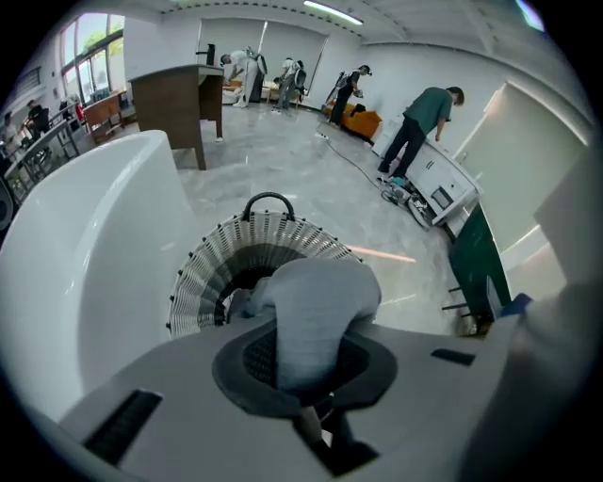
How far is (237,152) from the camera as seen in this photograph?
1206mm

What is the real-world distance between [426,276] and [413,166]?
5.493ft

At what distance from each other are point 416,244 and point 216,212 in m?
1.733

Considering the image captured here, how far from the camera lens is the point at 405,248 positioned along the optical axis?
3.587ft

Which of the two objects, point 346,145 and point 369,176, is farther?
point 346,145

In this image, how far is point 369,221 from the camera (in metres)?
1.131

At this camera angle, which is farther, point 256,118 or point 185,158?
point 256,118

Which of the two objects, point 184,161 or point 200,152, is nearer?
point 200,152

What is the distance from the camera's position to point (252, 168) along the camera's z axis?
111.1cm

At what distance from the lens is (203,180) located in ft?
2.945

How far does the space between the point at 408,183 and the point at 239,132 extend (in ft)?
8.100

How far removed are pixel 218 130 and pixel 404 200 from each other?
7.548ft

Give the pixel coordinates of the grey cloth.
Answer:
(315,300)

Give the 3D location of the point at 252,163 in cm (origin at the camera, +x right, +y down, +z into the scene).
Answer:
(-41.8, -69.3, 115.0)

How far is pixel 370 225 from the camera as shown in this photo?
3.640 ft

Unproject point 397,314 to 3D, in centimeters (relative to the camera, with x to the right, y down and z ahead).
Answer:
(62.9, 48.4, 74.7)

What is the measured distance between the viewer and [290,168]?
1241mm

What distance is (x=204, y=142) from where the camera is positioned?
119.7 cm
